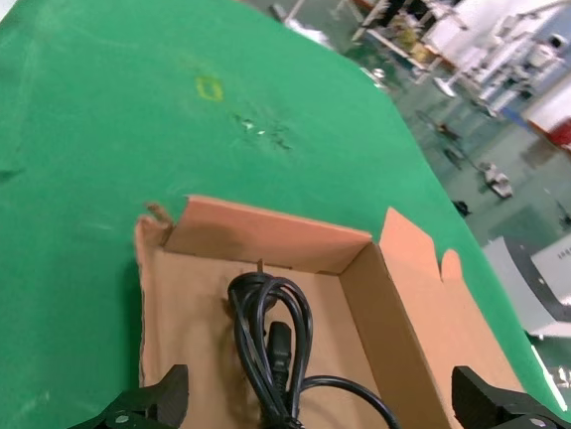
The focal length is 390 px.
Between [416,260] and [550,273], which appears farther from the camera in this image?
[550,273]

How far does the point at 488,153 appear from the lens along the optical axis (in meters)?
4.30

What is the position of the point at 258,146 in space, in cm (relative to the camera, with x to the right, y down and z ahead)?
(-3.0, -7.6, 43.4)

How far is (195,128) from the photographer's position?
1.284ft

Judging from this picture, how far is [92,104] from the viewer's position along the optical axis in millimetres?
332

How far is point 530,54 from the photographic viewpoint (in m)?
5.19

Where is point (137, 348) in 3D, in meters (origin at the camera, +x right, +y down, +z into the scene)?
(-0.089, 0.080, 0.233)

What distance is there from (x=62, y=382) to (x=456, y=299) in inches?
16.38

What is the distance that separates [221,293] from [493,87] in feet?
20.79

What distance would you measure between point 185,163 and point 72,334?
17.9cm

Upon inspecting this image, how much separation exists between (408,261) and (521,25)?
19.701 ft

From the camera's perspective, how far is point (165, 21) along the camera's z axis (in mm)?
489

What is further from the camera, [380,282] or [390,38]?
[390,38]

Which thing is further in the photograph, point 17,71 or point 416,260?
point 416,260

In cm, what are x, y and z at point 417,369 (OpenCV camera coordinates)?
(10.1, 11.9, 29.3)

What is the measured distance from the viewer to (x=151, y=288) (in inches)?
9.22

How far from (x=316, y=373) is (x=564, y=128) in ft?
23.41

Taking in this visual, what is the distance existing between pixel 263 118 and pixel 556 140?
7.27m

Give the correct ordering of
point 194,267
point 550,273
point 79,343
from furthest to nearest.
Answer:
point 550,273 → point 194,267 → point 79,343

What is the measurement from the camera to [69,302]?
0.23 m

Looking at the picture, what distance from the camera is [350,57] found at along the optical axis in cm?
371.4

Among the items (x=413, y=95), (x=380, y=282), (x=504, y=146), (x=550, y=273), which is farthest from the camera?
(x=504, y=146)

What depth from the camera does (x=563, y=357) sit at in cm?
231.6
